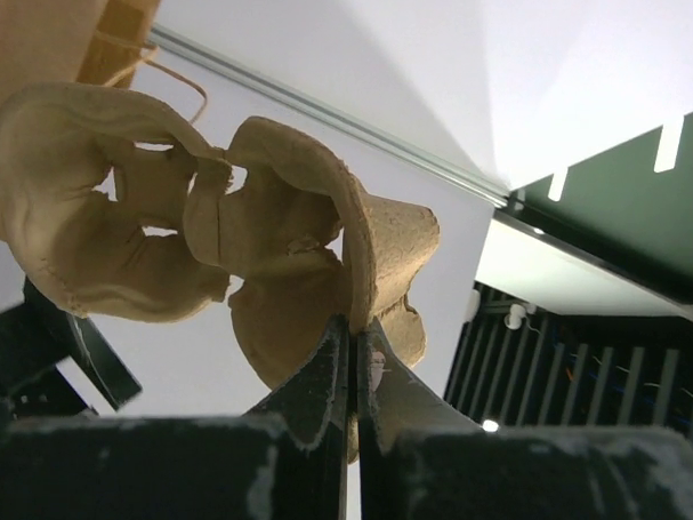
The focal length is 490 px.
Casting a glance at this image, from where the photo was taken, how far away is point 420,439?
0.032 m

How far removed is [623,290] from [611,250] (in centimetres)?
15.1

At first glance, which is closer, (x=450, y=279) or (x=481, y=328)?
(x=450, y=279)

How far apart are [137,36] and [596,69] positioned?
50.6cm

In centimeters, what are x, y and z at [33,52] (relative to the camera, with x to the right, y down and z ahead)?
(-21.1, -14.0, 33.5)

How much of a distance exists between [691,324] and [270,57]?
55.46 inches

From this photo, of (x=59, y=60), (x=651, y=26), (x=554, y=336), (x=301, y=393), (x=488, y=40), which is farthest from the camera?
(x=554, y=336)

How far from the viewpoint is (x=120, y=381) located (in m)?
0.336

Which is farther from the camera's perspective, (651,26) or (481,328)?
(481,328)

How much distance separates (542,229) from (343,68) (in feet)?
2.412

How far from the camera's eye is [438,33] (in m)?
0.634

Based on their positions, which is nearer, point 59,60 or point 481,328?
point 59,60

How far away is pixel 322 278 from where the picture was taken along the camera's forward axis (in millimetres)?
162

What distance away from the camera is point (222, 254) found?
0.560ft

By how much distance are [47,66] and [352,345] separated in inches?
13.32

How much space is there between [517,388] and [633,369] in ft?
1.808

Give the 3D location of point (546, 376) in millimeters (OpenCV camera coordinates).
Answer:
(785, 457, 1912)

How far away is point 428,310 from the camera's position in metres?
0.937

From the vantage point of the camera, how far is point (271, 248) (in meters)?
0.164

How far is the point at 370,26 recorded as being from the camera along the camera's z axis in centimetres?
67.4

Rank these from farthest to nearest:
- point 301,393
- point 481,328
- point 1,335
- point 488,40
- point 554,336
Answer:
point 481,328
point 554,336
point 488,40
point 1,335
point 301,393

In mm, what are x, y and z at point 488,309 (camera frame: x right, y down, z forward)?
(685, 237, 2368)

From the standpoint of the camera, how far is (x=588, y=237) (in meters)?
1.285
